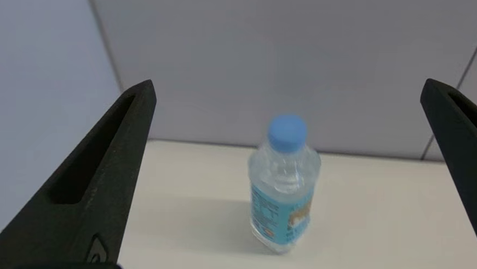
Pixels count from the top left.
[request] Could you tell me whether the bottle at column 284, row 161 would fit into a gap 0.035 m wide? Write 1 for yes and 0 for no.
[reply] 0
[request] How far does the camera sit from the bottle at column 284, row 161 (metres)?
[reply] About 0.308 m from the camera.
